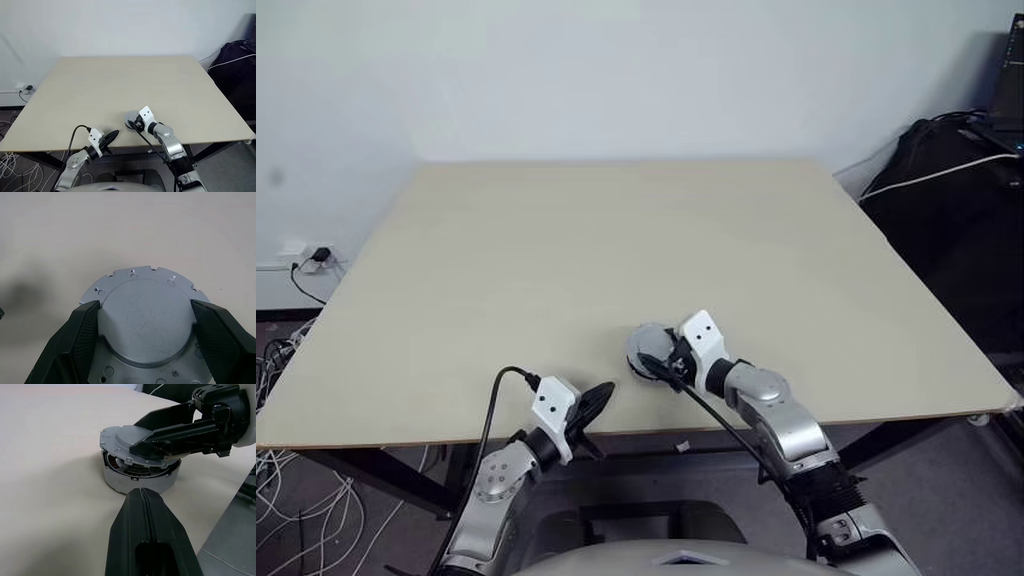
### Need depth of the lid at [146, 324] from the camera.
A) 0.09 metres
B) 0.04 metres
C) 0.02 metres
A

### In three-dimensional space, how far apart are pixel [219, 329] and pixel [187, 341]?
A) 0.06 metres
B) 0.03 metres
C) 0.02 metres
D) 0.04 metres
C

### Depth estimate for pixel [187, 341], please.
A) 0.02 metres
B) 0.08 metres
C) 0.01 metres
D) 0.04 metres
B

